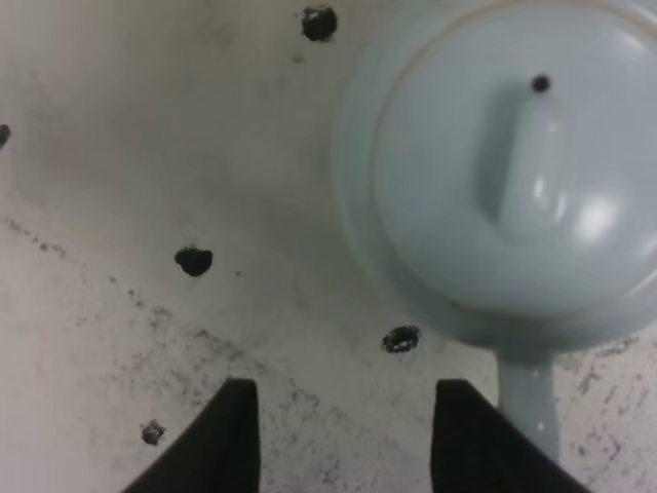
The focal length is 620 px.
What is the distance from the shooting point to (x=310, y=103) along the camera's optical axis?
0.173m

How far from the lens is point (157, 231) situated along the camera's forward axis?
0.634 ft

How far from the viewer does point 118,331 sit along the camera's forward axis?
20.4cm

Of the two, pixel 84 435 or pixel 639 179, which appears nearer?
pixel 639 179

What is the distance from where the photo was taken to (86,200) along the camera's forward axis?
198 millimetres

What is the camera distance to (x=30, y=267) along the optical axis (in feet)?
0.682

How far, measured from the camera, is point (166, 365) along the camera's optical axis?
7.94 inches

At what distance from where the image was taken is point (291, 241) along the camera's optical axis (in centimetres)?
18.3

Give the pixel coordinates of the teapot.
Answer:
(513, 175)

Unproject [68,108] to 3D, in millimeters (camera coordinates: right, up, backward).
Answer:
(-82, 44, -193)

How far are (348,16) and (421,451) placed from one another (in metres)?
0.125

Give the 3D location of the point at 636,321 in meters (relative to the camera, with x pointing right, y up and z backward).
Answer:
(0.078, -0.018, -0.161)

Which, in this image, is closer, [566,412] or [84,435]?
[566,412]

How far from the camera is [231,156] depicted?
182mm

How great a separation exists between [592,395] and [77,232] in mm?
161

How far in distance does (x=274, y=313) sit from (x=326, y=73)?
0.235ft

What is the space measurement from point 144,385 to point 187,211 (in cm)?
6.1

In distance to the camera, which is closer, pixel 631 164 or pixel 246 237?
pixel 631 164
